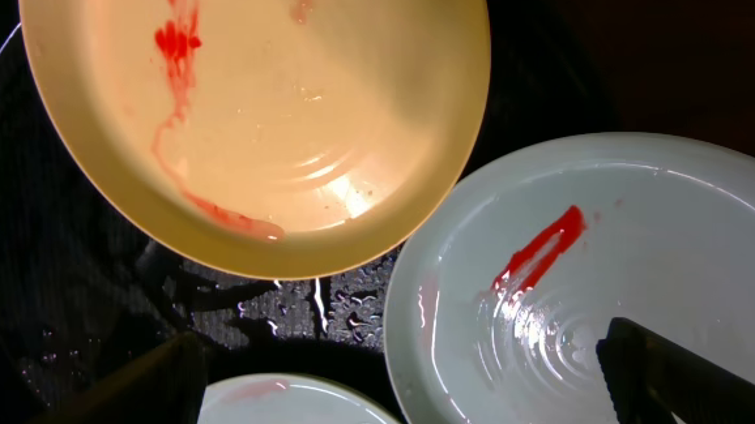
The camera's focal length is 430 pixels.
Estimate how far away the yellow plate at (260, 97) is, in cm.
18.1
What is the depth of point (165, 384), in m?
0.079
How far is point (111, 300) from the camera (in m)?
0.231
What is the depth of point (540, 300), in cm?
19.0
